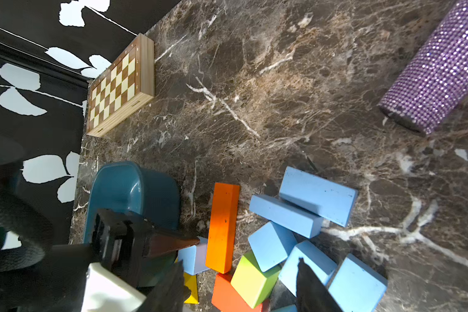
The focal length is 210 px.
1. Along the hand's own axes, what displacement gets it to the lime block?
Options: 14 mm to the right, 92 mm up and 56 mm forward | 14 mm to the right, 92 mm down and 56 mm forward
14 mm to the right, 92 mm down and 56 mm forward
